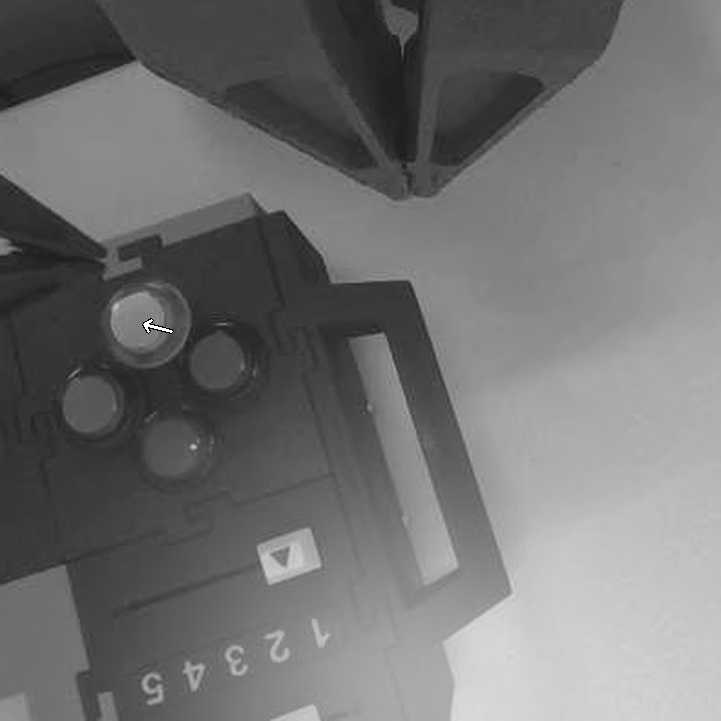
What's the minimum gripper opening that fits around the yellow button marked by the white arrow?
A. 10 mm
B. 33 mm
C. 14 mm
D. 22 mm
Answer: B
